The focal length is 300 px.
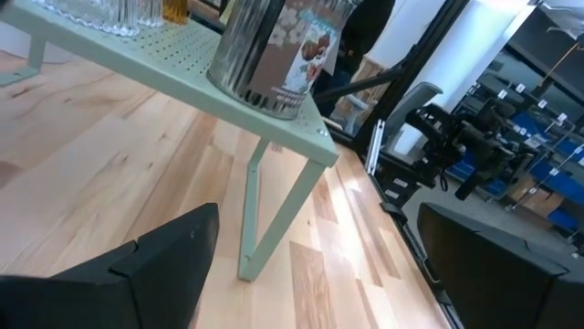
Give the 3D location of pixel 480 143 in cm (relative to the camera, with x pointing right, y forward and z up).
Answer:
(46.5, 73.1, 6.1)

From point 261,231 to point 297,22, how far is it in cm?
23.1

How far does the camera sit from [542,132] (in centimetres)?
348.1

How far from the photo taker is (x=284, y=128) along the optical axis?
0.679 ft

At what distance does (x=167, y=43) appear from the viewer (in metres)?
0.236

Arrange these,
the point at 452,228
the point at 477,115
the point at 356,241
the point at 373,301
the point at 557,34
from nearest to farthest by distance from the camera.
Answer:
1. the point at 452,228
2. the point at 373,301
3. the point at 356,241
4. the point at 477,115
5. the point at 557,34

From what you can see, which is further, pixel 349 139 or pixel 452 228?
pixel 349 139

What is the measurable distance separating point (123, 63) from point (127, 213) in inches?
5.69

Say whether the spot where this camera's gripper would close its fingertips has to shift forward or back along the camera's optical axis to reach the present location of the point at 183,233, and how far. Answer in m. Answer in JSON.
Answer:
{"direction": "back", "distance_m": 0.030}

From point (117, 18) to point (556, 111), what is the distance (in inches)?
178.29

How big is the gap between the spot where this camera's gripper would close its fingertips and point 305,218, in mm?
303

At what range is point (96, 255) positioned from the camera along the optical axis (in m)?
0.220

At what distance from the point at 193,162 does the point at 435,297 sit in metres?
0.378

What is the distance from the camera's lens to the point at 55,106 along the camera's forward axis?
1.081 feet

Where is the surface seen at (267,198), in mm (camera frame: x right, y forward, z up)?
(-36, 399, -42)

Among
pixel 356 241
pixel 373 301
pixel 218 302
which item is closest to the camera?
pixel 218 302

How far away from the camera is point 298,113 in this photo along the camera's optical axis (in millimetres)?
251

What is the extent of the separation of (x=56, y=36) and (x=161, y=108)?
0.959 feet

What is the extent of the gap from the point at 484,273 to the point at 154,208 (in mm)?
278

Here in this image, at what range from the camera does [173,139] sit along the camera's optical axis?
15.70 inches

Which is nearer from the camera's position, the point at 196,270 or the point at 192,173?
the point at 196,270

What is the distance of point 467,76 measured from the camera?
315.6 centimetres

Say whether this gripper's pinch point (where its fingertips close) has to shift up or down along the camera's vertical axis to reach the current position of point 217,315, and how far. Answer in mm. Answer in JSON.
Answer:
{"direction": "down", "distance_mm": 98}

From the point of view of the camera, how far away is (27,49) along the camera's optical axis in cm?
38.8

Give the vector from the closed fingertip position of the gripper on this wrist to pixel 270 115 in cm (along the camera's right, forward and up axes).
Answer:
(-2.7, 10.1, 5.6)

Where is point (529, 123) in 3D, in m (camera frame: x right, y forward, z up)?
(2.803, 3.476, 0.519)

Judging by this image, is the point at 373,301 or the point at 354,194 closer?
the point at 373,301
